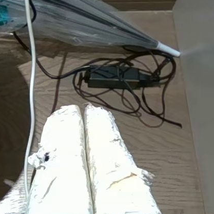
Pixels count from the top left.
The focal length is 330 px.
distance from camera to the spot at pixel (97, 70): 30.2 inches
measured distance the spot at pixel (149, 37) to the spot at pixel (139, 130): 8.0 inches
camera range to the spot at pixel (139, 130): 28.3 inches
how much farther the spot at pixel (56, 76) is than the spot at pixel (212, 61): 5.7 inches
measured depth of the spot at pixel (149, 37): 29.9 inches
